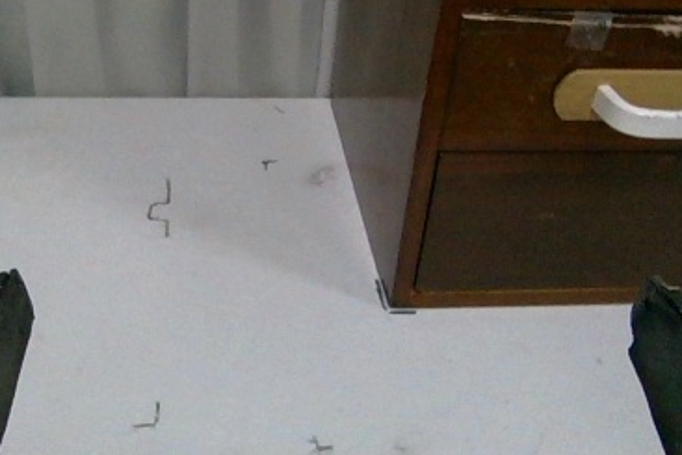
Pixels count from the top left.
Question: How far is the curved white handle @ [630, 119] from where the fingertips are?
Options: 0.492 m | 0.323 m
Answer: 0.323 m

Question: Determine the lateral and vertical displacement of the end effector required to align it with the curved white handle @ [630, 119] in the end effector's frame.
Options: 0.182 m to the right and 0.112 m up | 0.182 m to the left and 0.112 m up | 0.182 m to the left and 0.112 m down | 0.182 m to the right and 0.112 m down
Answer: 0.182 m to the right and 0.112 m down

